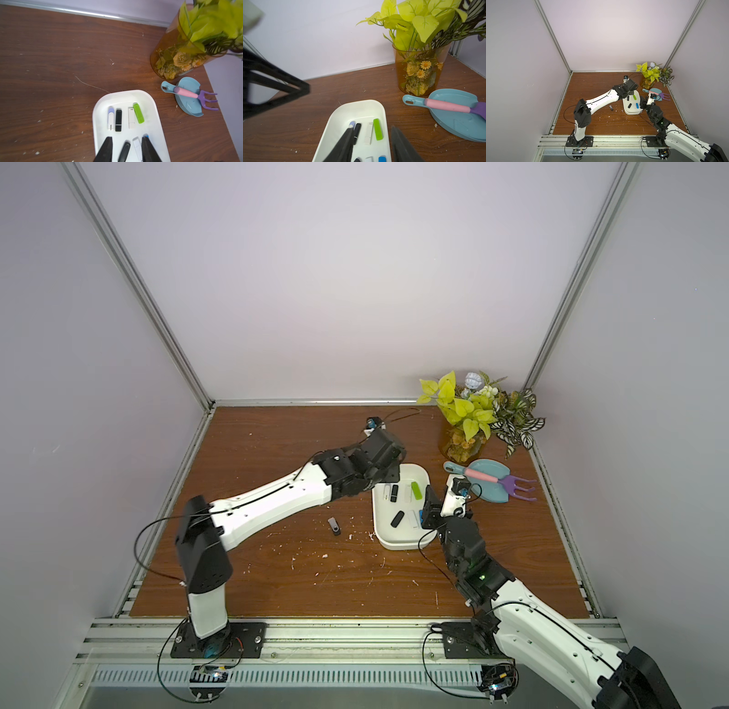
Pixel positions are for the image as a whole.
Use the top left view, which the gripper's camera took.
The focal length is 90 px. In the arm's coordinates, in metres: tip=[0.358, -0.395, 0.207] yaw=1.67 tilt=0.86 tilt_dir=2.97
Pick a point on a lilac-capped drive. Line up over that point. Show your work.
Lilac-capped drive: at (110, 119)
Where the gripper would land: (108, 126)
Offset right in the image: about 0.008 m
Offset up in the image: about 0.018 m
Image right, in the arm's axes = (cos(yaw), sin(yaw)) = (cos(1.67), sin(1.67)) = (-0.099, 0.995)
Image up, in the arm's axes = (-sin(yaw), cos(yaw)) = (-0.995, -0.099)
Move = offset right * image right + offset up * image up = 0.008 * (-0.099, 0.995) + 0.018 * (-0.995, -0.099) = (-0.019, 0.006) m
New position = tip + move = (0.358, -0.395) + (-0.019, 0.006) = (0.339, -0.389) m
Distance to move = sqrt((-0.019)^2 + 0.006^2) = 0.01992 m
Lined up before moving (within 0.02 m)? 0.01992 < 0.02, so yes
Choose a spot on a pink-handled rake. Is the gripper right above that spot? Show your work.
Pink-handled rake: at (186, 93)
Where the gripper would land: (108, 126)
Offset right in the image: about 0.274 m
Offset up in the image: about 0.101 m
Image right, in the arm's axes = (cos(yaw), sin(yaw)) = (cos(1.67), sin(1.67)) = (-0.099, 0.995)
Image up, in the arm's axes = (-sin(yaw), cos(yaw)) = (-0.995, -0.099)
Move = offset right * image right + offset up * image up = 0.274 * (-0.099, 0.995) + 0.101 * (-0.995, -0.099) = (-0.128, 0.263) m
New position = tip + move = (0.358, -0.395) + (-0.128, 0.263) = (0.230, -0.132) m
Distance to move = sqrt((-0.128)^2 + 0.263^2) = 0.292 m
Lined up (within 0.02 m)? 0.292 >= 0.02, so no
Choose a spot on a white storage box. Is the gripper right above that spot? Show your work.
White storage box: at (95, 113)
Where the gripper would land: (108, 126)
Offset right in the image: about -0.034 m
Offset up in the image: about 0.030 m
Image right, in the arm's axes = (cos(yaw), sin(yaw)) = (cos(1.67), sin(1.67)) = (-0.099, 0.995)
Image up, in the arm's axes = (-sin(yaw), cos(yaw)) = (-0.995, -0.099)
Move = offset right * image right + offset up * image up = -0.034 * (-0.099, 0.995) + 0.030 * (-0.995, -0.099) = (-0.026, -0.037) m
New position = tip + move = (0.358, -0.395) + (-0.026, -0.037) = (0.332, -0.432) m
Distance to move = sqrt((-0.026)^2 + (-0.037)^2) = 0.045 m
Lined up (within 0.02 m)? 0.045 >= 0.02, so no
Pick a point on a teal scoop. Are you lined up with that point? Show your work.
Teal scoop: at (187, 104)
Where the gripper would land: (108, 126)
Offset right in the image: about 0.306 m
Offset up in the image: about 0.066 m
Image right, in the arm's axes = (cos(yaw), sin(yaw)) = (cos(1.67), sin(1.67)) = (-0.099, 0.995)
Image up, in the arm's axes = (-sin(yaw), cos(yaw)) = (-0.995, -0.099)
Move = offset right * image right + offset up * image up = 0.306 * (-0.099, 0.995) + 0.066 * (-0.995, -0.099) = (-0.096, 0.298) m
New position = tip + move = (0.358, -0.395) + (-0.096, 0.298) = (0.262, -0.097) m
Distance to move = sqrt((-0.096)^2 + 0.298^2) = 0.313 m
Lined up (within 0.02 m)? 0.313 >= 0.02, so no
